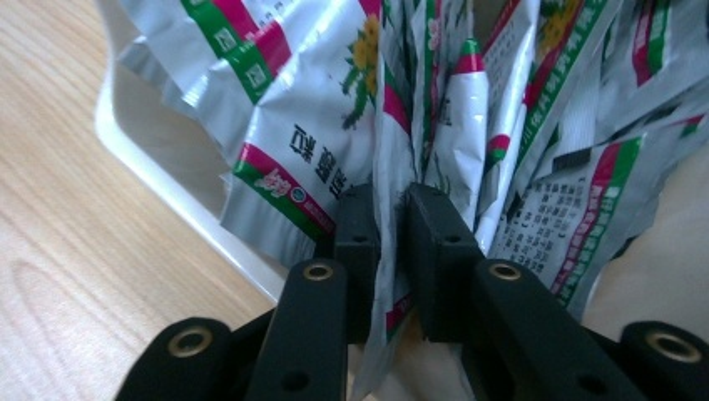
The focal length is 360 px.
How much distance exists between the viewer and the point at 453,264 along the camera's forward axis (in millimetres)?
74

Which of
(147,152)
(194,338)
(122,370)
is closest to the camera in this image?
(194,338)

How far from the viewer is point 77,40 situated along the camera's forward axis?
17.4 cm

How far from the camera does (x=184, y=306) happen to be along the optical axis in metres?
0.134

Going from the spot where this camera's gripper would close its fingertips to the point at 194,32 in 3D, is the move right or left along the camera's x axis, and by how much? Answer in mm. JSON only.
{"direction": "left", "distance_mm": 40}

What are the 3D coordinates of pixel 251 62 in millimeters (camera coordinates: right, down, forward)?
(-22, -30, 78)

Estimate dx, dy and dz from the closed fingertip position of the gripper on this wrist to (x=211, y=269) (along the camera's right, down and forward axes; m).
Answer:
(-0.064, 0.021, 0.029)

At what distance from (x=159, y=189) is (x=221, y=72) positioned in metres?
0.042

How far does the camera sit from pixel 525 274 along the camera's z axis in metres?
0.069

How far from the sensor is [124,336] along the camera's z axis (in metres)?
0.127

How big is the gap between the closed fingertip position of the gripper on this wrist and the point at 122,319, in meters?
0.099

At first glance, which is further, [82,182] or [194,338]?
[82,182]

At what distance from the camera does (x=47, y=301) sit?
127 mm

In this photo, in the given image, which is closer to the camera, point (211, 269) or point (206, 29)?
point (206, 29)

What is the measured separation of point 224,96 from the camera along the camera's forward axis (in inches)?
3.05

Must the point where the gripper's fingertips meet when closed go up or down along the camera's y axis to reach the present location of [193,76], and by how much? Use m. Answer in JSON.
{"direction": "up", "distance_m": 0.032}

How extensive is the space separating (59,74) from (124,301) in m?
0.112

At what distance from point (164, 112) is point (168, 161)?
0.017 m

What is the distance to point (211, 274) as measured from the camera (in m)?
0.140

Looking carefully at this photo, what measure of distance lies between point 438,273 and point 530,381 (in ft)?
0.094

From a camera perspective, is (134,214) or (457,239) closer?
(457,239)

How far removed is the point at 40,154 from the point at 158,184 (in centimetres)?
9.1

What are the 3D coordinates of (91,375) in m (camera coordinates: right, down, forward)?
(-0.088, 0.058, 0.120)

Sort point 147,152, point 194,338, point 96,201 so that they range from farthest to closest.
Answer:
point 96,201 → point 147,152 → point 194,338

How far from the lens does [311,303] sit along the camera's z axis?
0.207ft

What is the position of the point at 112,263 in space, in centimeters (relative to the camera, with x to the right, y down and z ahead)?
(-9.1, 2.4, 13.6)

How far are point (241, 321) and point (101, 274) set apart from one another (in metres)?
0.055
